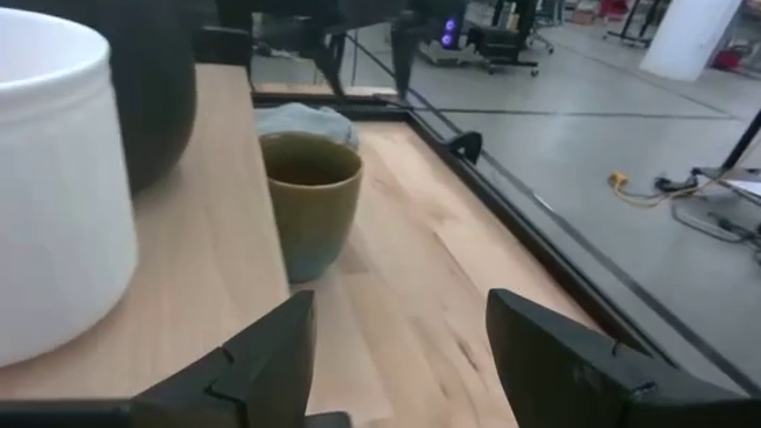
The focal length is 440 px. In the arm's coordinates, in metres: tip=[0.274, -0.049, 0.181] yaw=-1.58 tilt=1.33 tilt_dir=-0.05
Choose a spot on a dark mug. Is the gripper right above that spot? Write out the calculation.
Dark mug: pixel (311, 163)
Where the gripper would land: below the image
Gap right in the image ~ -0.038 m
Gap up in the image ~ 0.293 m
Image right, in the arm's axes = (cos(yaw), sin(yaw)) = (cos(-1.58), sin(-1.58)) = (-0.009, -1.000)
Image up, in the arm's axes = (-sin(yaw), cos(yaw)) = (1.000, -0.009)
Move = gap right * image right + gap up * image up = -0.038 * (-0.009, -1.000) + 0.293 * (1.000, -0.009) = (0.293, 0.035) m
Goal = tip + move = (0.274, -0.049) + (0.293, 0.035) = (0.567, -0.014) m
Length of the move = sqrt(0.293**2 + 0.035**2) = 0.295 m
Lined up (within 0.02 m)? 0.295 >= 0.02, so no
